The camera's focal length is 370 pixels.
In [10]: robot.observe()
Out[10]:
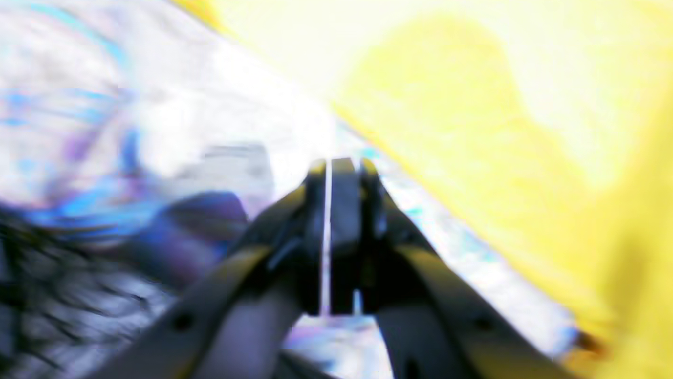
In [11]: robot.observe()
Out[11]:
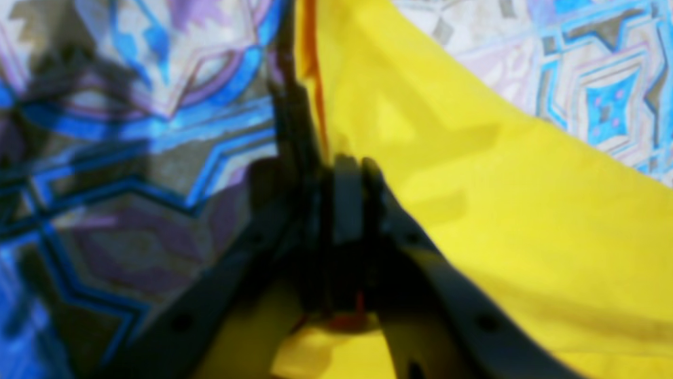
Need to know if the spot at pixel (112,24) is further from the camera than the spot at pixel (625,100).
nope
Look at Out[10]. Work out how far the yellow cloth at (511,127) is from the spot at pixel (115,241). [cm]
26.3 cm
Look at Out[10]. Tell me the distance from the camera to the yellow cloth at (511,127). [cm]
27.6 cm
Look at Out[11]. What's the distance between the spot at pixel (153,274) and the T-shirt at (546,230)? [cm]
15.7 cm
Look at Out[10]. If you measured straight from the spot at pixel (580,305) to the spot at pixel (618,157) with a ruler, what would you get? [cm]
14.9 cm
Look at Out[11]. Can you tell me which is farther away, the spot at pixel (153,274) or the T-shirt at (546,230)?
the T-shirt at (546,230)
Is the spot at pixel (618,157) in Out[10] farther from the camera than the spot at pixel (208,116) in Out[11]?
yep
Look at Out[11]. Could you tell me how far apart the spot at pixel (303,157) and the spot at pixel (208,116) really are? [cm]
3.0 cm
